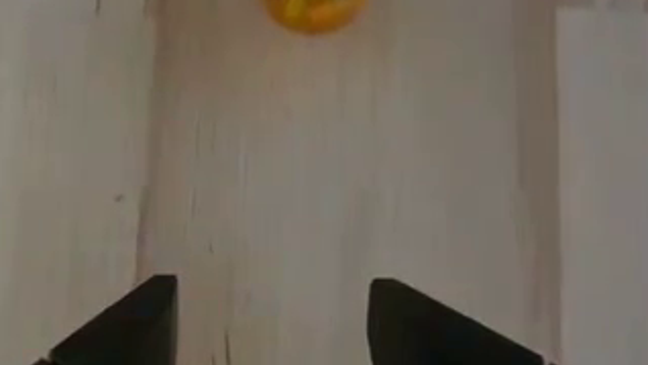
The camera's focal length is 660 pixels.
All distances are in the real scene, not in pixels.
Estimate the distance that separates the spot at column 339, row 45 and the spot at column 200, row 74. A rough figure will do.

about 49 mm

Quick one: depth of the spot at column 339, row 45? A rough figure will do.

about 232 mm

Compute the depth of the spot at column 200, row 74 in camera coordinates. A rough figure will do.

about 222 mm

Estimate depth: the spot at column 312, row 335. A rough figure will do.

about 212 mm

